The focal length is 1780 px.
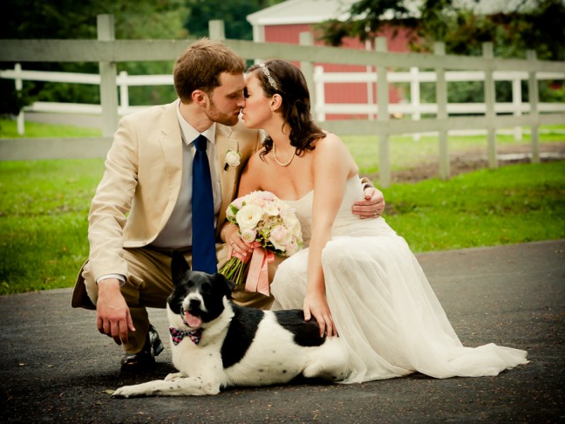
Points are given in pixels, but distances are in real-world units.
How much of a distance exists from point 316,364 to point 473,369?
0.84 metres

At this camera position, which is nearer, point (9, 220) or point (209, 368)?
point (209, 368)

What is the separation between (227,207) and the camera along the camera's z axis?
10596 millimetres

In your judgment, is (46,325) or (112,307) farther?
(46,325)

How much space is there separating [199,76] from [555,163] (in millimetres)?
26020

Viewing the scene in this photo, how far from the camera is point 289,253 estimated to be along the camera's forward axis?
1005cm

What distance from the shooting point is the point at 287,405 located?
8234 millimetres

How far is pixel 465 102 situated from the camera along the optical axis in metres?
58.7

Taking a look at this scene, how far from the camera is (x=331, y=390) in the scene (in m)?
8.80

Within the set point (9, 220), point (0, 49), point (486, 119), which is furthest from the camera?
point (486, 119)

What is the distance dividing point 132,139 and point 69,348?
1758 millimetres

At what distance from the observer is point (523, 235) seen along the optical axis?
20219mm

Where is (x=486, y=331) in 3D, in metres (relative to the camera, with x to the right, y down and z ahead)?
(1.32, 0.77, 11.47)

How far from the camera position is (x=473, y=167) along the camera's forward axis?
34.9m

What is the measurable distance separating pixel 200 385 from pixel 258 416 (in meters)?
0.74

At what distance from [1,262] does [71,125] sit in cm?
3126

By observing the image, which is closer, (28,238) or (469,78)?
(28,238)

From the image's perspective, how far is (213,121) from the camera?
408 inches

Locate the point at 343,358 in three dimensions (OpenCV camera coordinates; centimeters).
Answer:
(31, 74, 901)

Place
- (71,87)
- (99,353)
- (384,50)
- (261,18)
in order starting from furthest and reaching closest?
(261,18) > (71,87) > (384,50) > (99,353)

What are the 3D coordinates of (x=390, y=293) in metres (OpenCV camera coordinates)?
(0.57, 0.43, 9.47)

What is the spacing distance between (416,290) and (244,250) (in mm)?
998

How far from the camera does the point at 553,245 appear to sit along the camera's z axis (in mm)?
18999
